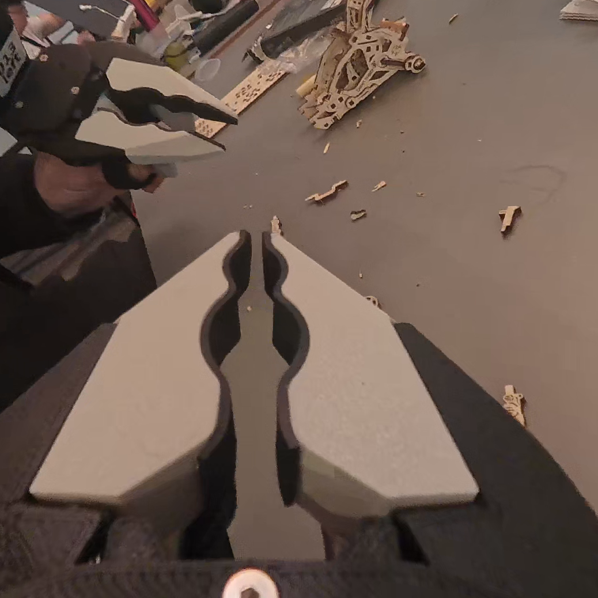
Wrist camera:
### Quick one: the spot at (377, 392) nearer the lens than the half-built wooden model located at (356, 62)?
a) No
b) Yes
b)

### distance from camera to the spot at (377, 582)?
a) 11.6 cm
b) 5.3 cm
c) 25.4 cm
b)

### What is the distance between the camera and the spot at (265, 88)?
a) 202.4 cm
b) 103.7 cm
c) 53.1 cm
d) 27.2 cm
c)

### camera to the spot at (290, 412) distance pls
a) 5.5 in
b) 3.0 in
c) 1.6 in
b)

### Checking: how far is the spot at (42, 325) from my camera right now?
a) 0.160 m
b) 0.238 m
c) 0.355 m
c)

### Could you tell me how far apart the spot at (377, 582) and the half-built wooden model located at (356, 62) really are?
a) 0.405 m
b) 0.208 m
a)

